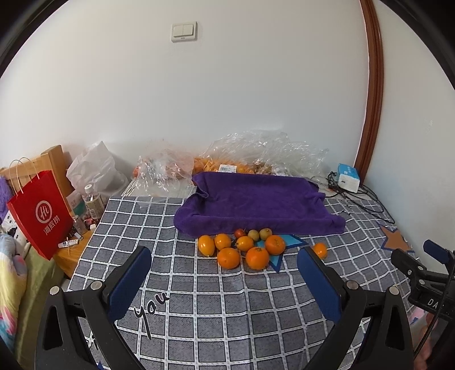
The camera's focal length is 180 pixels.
The purple towel-covered tray at x=256, y=199 lies at roughly 469 mm from the camera.
From where the picture was taken, pixel x=260, y=89 is about 524 mm away.
Looking at pixel x=268, y=317 and pixel x=172, y=167, the camera sits closer to pixel x=268, y=317.
The estimated depth of pixel x=121, y=230 from the camera is 344 mm.
